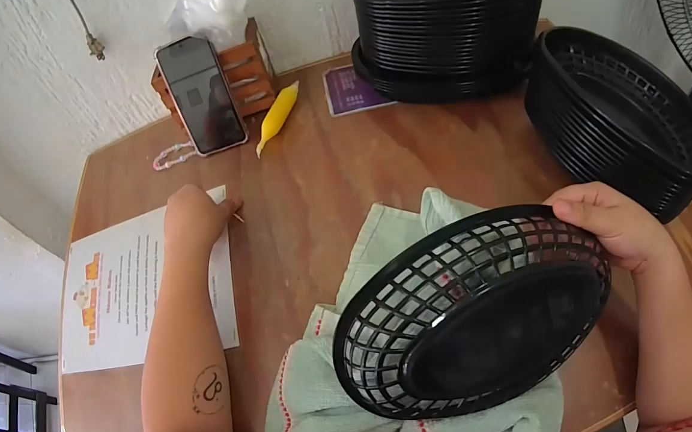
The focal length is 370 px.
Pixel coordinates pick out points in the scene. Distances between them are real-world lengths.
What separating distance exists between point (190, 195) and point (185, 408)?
0.212 meters

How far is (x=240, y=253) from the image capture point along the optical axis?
0.404 m

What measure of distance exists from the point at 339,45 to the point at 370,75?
11.9cm

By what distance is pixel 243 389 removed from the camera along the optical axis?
325 millimetres

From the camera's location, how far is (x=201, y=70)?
0.418 metres

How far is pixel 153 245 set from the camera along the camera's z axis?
1.421 ft

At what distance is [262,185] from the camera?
0.446 m

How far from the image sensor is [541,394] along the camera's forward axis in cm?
22.4

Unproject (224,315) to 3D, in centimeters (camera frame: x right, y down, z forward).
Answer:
(-12.9, 10.6, 36.8)

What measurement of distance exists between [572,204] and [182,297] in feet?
1.080

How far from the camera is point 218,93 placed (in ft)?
1.420

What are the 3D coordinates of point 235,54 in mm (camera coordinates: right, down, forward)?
(-142, -207, 426)

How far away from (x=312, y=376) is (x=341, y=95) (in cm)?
36.8

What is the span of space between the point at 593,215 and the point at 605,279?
0.048m

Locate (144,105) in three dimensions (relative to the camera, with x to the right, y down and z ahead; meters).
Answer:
(-0.337, -0.187, 0.532)

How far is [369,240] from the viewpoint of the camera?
37.7 centimetres

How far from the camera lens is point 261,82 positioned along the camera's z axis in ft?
1.531

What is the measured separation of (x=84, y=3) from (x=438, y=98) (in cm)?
50.9
